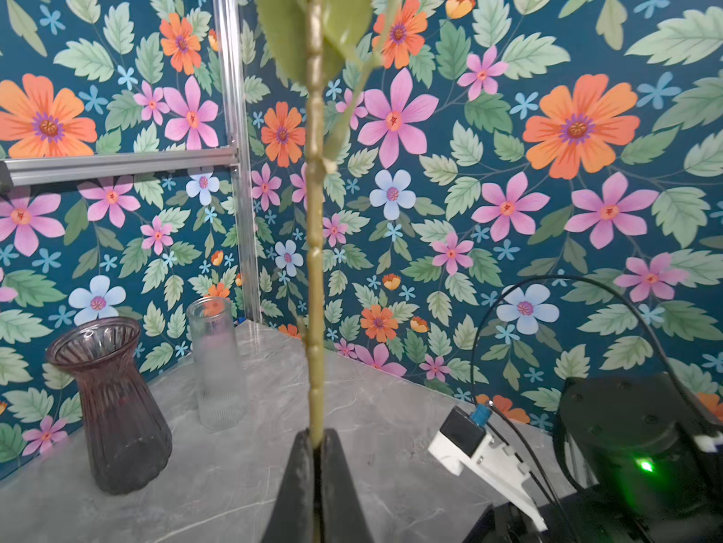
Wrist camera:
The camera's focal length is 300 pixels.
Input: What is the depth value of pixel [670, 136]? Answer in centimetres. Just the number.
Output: 43.4
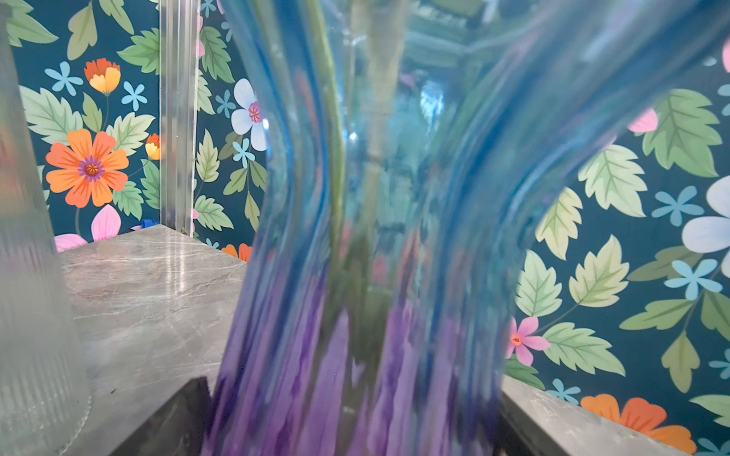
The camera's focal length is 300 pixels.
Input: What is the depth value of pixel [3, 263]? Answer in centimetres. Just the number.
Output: 11.3
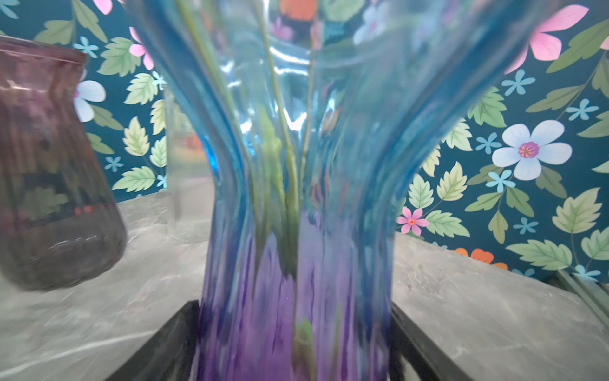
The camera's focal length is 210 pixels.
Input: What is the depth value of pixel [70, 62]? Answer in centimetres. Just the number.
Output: 18.8
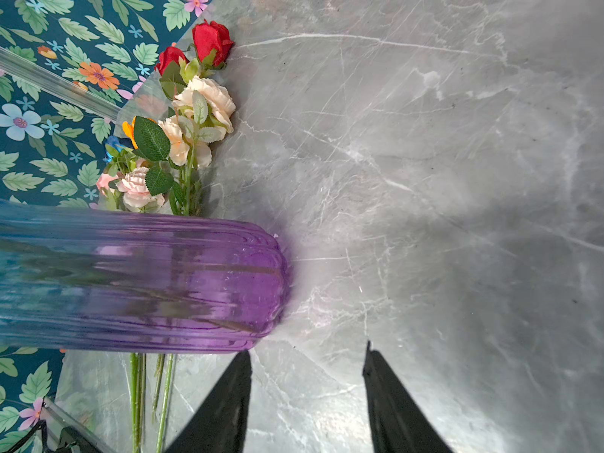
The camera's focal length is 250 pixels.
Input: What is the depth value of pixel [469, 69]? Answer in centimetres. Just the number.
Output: 16.8
